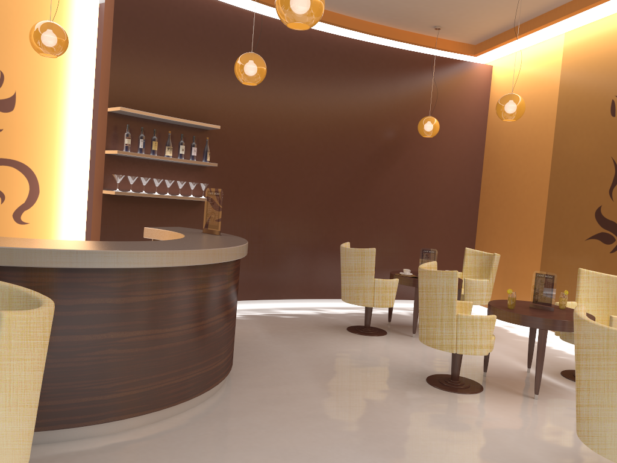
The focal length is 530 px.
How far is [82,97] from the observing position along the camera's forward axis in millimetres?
6213

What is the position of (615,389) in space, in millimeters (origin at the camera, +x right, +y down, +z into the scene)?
(1438, 741, 2503)

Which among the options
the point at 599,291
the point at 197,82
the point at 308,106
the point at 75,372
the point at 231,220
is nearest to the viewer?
the point at 75,372

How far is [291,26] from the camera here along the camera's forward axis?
3297mm

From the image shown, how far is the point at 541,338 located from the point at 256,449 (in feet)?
8.38

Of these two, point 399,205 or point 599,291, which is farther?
point 399,205

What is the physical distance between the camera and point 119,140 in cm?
577

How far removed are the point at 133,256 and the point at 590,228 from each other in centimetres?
532

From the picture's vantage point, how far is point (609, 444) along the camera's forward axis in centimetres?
254

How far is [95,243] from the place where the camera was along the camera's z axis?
3.25 meters

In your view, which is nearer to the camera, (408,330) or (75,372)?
(75,372)

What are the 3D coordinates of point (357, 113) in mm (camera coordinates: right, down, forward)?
(701, -1681, 7626)

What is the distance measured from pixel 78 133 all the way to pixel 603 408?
5.83 m

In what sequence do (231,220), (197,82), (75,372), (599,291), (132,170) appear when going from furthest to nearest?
1. (231,220)
2. (197,82)
3. (132,170)
4. (599,291)
5. (75,372)

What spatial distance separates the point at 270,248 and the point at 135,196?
1.98m

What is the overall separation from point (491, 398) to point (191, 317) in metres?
2.52

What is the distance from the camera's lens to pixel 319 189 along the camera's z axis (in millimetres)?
7475

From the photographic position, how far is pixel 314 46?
7.25m

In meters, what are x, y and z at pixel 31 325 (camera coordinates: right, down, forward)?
(-0.96, 0.32, 1.85)

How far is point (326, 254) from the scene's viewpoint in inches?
300

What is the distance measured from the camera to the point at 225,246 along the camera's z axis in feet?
12.4

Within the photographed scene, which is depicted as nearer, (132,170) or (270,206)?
(132,170)

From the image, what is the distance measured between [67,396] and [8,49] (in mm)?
4120
